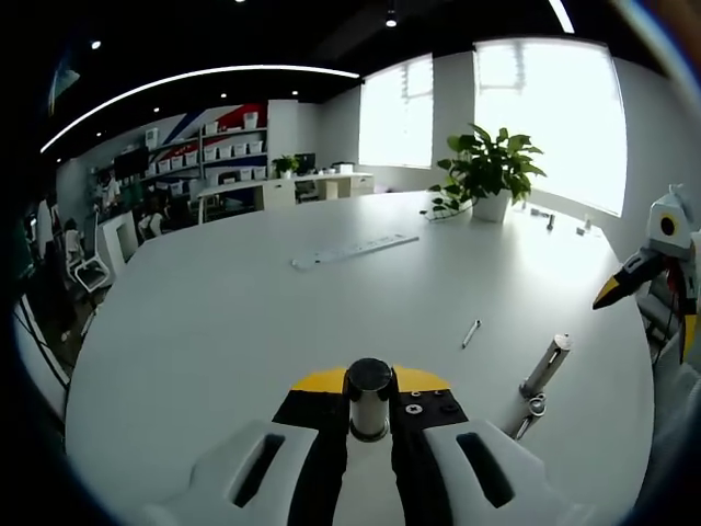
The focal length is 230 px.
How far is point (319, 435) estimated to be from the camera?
56 mm

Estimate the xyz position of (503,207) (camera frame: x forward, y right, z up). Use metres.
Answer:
(0.695, 0.487, 0.212)

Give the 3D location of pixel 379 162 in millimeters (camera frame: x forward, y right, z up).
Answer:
(3670, 247, 1793)

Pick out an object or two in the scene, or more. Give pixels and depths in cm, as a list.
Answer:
- potted plant (486,176): 65.4 cm
- white power strip (354,251): 45.6 cm

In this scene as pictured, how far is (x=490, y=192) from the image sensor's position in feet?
2.158

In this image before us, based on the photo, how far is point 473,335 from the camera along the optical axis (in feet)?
0.777

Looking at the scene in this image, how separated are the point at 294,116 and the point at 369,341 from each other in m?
5.689

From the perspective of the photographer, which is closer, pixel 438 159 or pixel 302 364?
pixel 302 364

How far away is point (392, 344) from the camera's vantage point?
0.756 ft

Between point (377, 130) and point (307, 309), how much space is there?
400.9 cm

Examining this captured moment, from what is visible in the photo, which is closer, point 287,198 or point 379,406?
point 379,406

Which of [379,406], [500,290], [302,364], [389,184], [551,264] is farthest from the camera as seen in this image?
[389,184]

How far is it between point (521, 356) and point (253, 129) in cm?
544.3

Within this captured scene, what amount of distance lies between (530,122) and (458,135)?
931mm

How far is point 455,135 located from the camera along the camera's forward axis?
2313 millimetres

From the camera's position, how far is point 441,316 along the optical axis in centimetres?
27.3

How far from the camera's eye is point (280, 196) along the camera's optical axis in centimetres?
259.5

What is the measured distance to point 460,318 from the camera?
26.7cm
